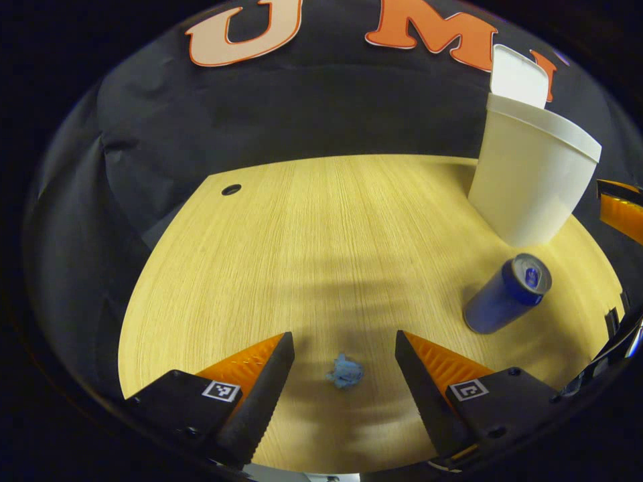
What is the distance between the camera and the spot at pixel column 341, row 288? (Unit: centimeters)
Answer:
Close to 23.8 centimeters.
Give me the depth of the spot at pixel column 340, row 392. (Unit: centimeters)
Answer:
15.1 centimeters, roughly.
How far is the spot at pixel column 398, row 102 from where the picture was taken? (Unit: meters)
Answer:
Around 0.366 meters.
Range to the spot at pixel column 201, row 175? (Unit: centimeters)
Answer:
About 50.4 centimeters.
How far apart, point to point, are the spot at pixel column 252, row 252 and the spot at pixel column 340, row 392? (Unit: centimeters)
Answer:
Straight line: 23.0 centimeters.
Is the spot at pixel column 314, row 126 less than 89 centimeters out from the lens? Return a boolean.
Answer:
True
